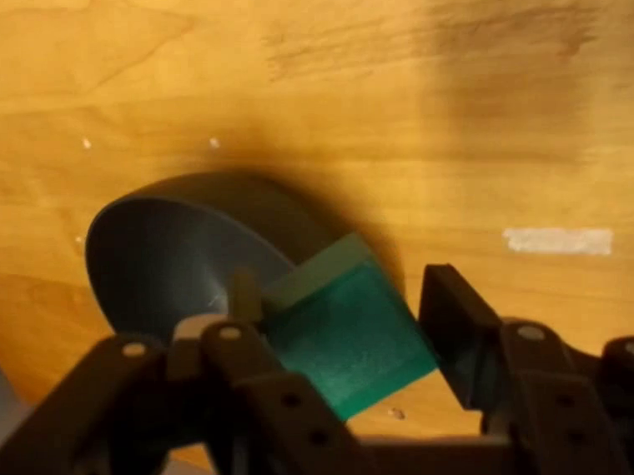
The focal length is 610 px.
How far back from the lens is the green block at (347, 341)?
Somewhere near 0.145 m.
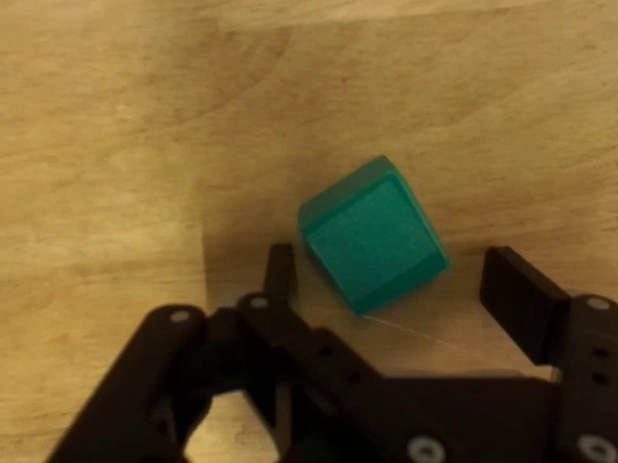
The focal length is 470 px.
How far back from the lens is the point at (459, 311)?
Somewhere near 0.169 m.
